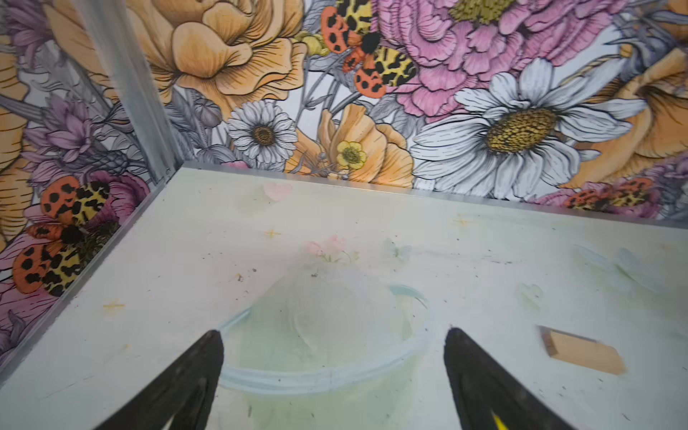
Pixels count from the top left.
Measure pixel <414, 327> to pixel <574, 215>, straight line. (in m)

0.429 m

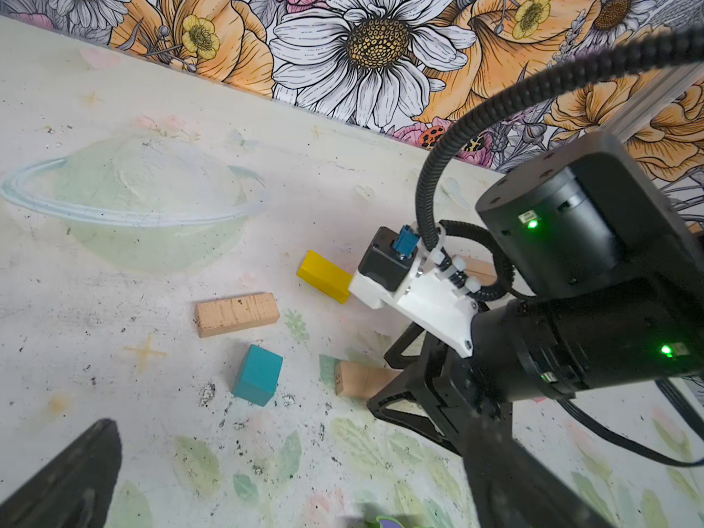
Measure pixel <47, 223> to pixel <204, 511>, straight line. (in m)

0.262 m

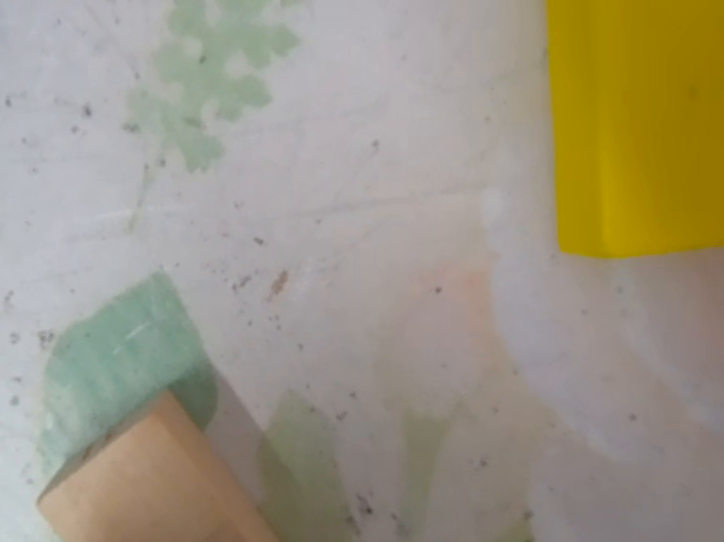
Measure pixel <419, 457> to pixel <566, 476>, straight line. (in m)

0.026 m

